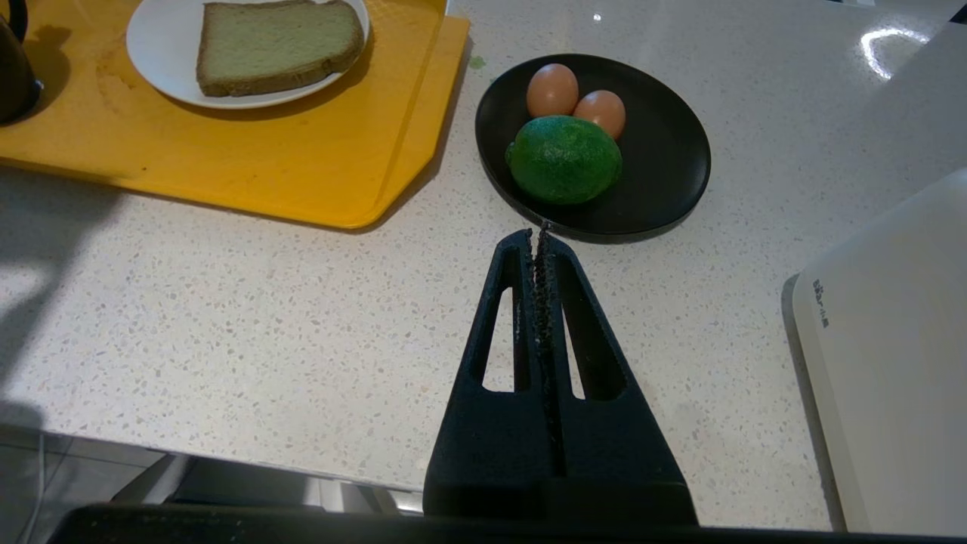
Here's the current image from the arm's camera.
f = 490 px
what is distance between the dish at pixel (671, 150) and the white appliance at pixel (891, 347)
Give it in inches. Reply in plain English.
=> About 8.8 inches.
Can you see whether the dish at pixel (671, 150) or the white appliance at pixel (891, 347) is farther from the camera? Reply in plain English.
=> I'd go with the dish.
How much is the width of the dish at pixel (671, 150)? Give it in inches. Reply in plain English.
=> Best guess: 7.9 inches.
